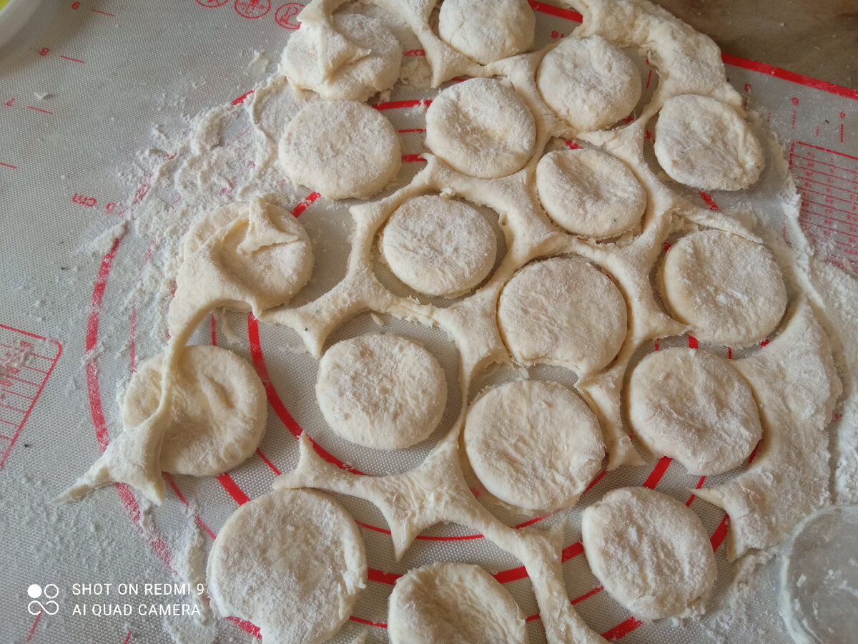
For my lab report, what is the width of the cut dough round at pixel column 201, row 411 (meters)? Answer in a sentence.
I'd put it at 0.066 meters.

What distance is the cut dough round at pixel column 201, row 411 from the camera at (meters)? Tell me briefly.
0.367 meters from the camera.

